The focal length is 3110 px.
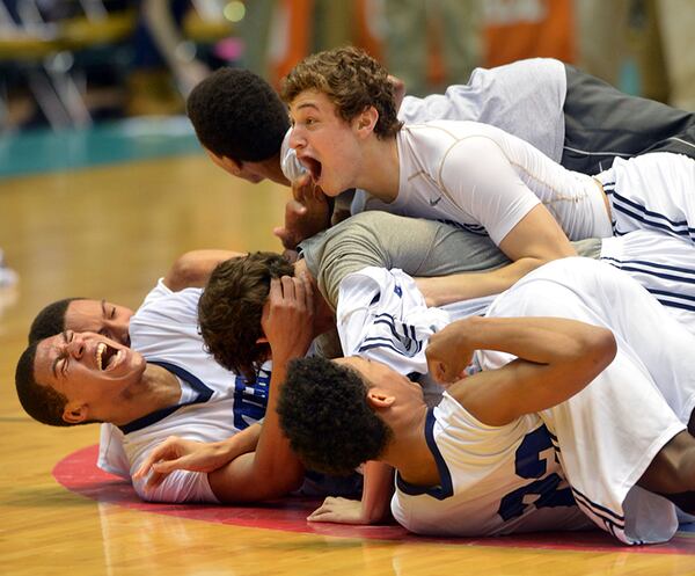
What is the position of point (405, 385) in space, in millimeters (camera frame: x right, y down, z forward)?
(145, 241, 7699)

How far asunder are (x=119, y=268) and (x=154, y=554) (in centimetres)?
1040

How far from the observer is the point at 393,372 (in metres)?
7.72

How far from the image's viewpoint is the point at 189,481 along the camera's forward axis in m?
9.21

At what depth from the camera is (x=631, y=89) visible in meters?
29.6

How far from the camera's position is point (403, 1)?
2628cm

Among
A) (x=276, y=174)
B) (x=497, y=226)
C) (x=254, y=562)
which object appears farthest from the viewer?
(x=276, y=174)

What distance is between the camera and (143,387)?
9531mm

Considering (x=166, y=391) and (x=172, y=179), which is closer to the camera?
(x=166, y=391)

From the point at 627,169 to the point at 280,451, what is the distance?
165cm

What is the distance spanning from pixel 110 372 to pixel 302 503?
0.70 meters

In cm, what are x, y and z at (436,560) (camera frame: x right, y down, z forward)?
(21, 65, 744)

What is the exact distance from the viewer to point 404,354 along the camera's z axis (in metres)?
8.14

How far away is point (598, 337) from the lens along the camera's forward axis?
23.7ft

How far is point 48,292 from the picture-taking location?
16.8m

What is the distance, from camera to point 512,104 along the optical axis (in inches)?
427

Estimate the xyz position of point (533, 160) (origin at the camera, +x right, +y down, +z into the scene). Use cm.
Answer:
(56, -38, 933)

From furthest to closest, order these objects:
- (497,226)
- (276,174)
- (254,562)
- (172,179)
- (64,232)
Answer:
(172,179) → (64,232) → (276,174) → (497,226) → (254,562)

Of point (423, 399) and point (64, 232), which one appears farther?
point (64, 232)

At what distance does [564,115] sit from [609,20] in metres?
12.0

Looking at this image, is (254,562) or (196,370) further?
(196,370)

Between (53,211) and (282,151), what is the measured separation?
13.1 m

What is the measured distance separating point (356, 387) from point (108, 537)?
1276 millimetres
